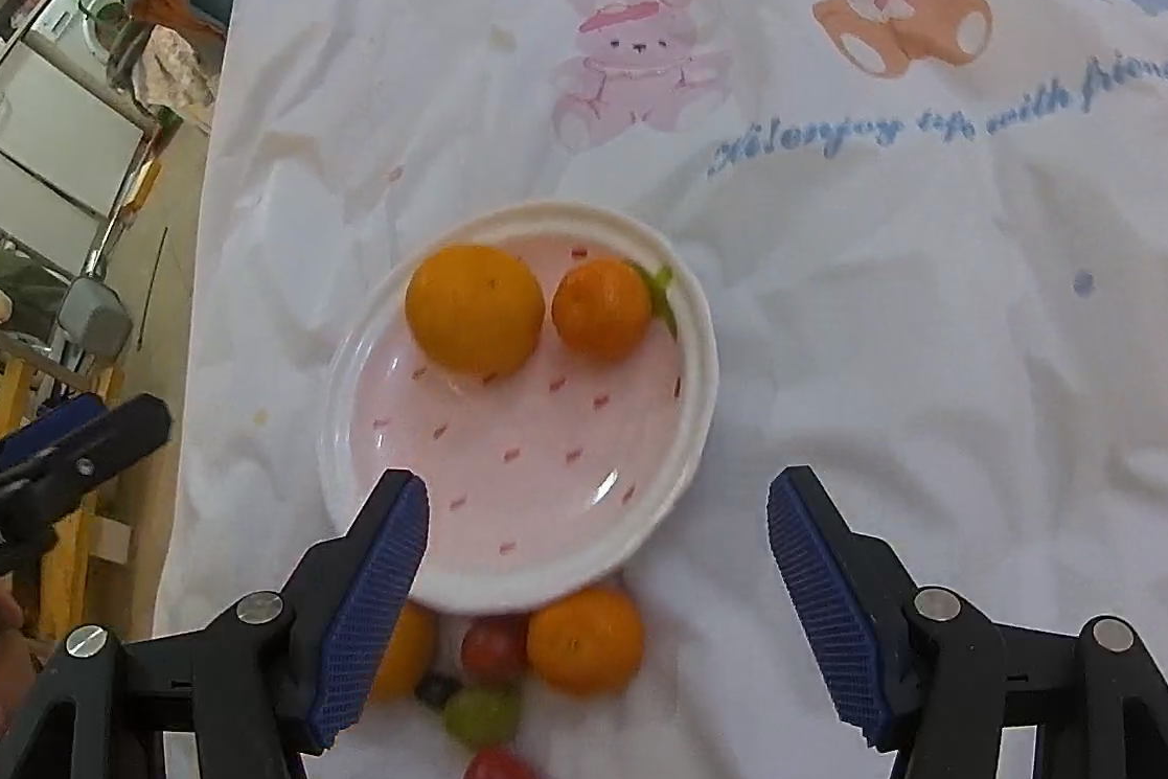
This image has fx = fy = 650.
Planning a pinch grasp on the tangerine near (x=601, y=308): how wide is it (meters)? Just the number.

0.04

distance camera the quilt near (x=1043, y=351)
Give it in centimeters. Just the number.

20

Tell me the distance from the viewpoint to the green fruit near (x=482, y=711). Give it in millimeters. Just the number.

219

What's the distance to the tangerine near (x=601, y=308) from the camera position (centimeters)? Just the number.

27

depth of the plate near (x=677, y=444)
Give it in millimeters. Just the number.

245

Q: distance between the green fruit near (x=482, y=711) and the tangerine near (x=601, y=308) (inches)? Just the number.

7

